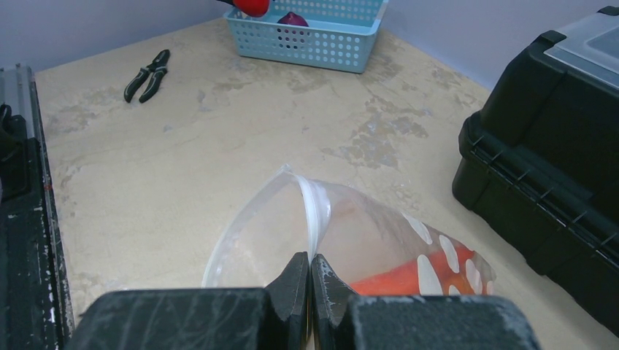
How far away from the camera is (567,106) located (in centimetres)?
25.8

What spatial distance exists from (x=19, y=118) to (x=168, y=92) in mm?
250

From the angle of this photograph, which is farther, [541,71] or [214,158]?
[214,158]

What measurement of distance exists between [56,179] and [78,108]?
175mm

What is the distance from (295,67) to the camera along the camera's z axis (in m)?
0.638

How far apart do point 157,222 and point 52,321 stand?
5.74 inches

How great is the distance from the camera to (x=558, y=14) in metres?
0.455

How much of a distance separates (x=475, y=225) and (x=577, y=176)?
0.145 m

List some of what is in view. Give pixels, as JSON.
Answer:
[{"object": "bag", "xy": [365, 233]}]

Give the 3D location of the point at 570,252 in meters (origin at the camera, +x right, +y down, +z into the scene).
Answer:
(0.245, 0.071, 0.300)

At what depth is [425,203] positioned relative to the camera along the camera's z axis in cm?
42.3

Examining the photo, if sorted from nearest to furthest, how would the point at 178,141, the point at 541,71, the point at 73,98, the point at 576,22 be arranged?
1. the point at 541,71
2. the point at 576,22
3. the point at 178,141
4. the point at 73,98

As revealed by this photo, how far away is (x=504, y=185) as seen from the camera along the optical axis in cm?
31.6

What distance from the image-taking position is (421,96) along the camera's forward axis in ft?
1.863

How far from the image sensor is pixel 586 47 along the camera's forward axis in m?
0.270

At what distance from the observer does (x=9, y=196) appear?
0.439 m

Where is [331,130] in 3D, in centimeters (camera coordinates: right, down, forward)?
(2.6, -7.9, 51.8)

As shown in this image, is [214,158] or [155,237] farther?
[214,158]
